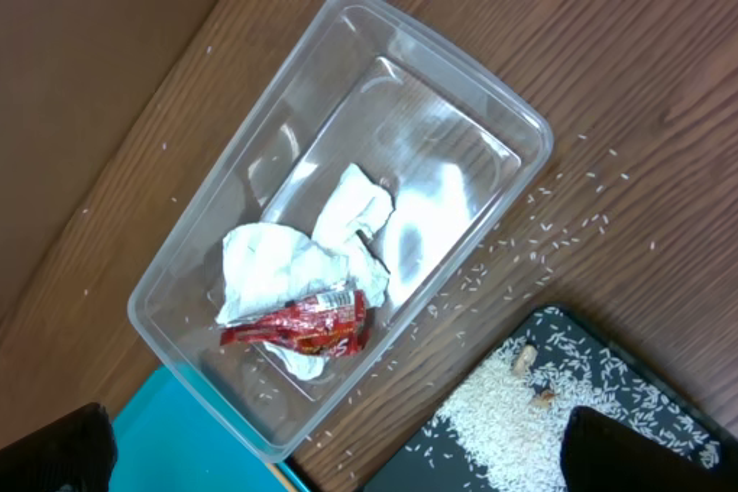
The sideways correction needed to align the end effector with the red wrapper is 1.9 cm to the left.
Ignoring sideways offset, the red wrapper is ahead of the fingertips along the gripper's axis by 28.0 cm.
